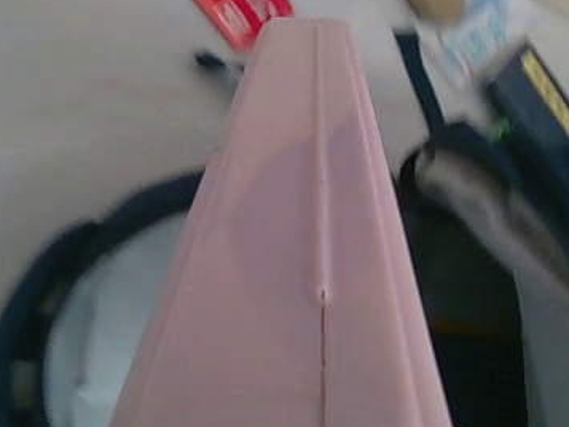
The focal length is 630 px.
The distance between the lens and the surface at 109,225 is 12.8 inches.
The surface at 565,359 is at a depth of 9.9 inches.
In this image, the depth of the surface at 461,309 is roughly 16.8 inches.
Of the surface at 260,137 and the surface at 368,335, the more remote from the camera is the surface at 260,137.
